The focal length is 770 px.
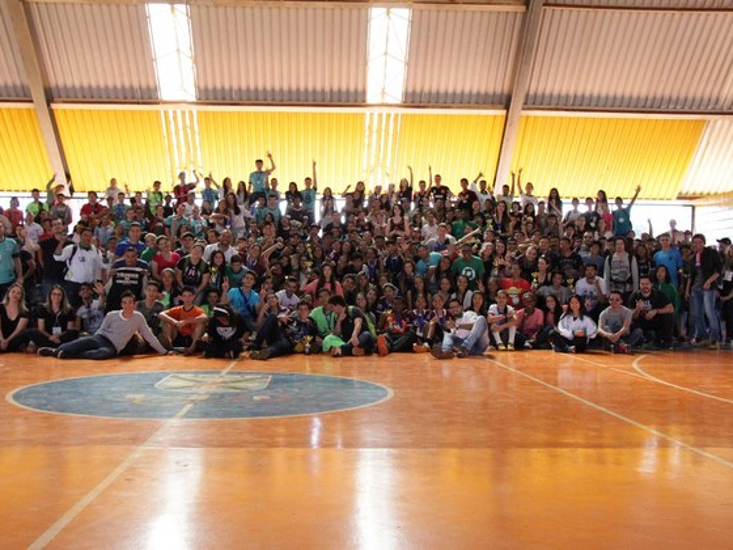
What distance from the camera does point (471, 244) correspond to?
15.5m

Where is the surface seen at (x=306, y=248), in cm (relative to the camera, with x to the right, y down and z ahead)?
(-114, -51, 1470)

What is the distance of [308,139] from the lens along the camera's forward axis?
71.0 ft

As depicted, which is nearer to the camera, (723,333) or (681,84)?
(723,333)

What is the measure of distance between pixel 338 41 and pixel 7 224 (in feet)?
31.4

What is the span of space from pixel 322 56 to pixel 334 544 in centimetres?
1789

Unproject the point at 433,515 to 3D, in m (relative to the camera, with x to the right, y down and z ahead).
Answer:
(0.34, 1.23, 3.93)

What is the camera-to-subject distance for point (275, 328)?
11.8 m

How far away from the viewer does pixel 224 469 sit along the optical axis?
476 cm

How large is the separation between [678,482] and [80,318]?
32.9 feet

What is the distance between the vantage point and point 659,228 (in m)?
24.0

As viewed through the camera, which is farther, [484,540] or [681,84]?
[681,84]

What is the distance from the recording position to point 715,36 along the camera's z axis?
789 inches

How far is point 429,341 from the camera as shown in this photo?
1290 centimetres

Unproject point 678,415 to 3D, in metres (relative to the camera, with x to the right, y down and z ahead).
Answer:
(2.81, 1.27, 6.97)

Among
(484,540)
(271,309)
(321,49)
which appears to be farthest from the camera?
(321,49)

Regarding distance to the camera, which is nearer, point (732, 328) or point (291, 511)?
point (291, 511)

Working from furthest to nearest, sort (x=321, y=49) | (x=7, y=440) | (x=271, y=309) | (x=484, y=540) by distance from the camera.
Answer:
(x=321, y=49), (x=271, y=309), (x=7, y=440), (x=484, y=540)

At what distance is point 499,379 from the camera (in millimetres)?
9363

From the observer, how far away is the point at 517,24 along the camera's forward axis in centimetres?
1955

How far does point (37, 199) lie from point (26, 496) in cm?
1400

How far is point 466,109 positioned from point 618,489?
17.7 m

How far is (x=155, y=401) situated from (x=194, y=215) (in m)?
9.67
